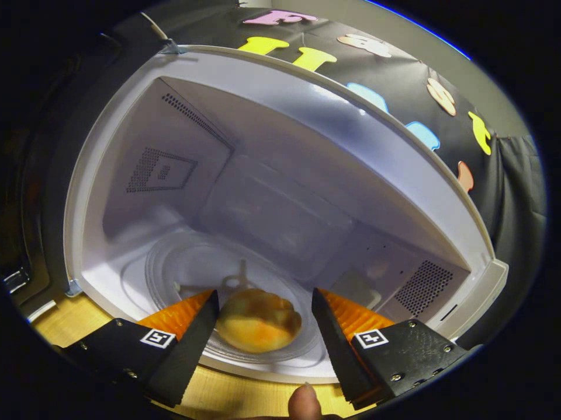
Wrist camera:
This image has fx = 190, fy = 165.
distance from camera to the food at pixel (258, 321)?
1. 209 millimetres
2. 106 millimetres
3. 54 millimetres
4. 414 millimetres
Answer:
2
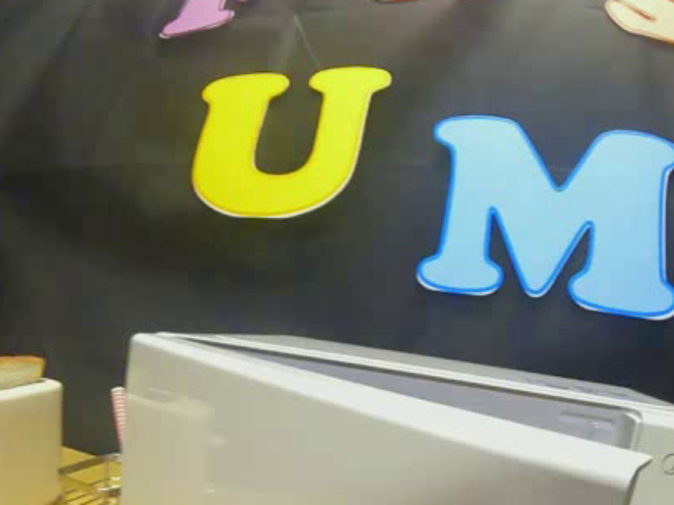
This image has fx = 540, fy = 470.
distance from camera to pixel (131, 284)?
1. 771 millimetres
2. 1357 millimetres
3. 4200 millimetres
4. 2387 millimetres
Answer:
1
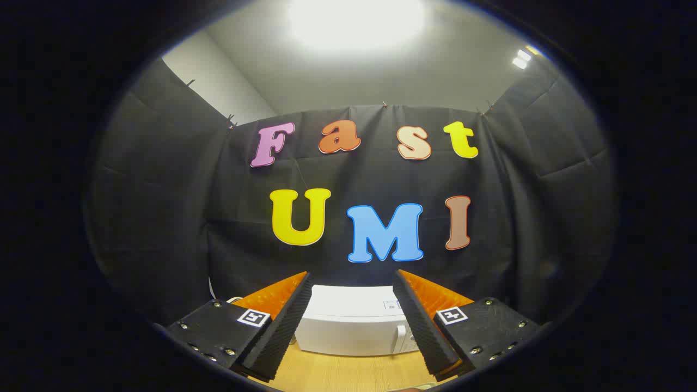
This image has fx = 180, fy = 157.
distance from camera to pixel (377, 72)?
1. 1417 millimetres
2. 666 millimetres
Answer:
1
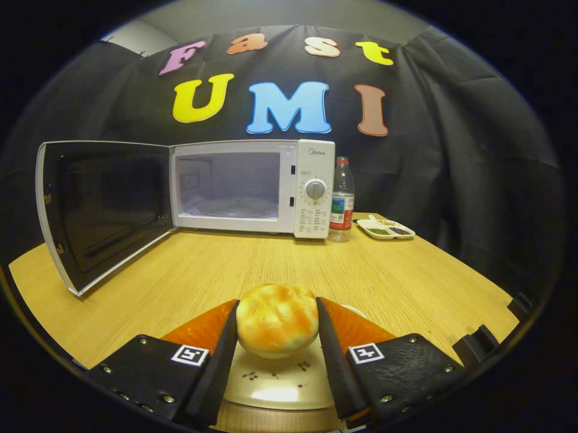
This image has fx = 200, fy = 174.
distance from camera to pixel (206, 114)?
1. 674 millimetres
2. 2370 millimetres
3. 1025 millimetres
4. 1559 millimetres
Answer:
1
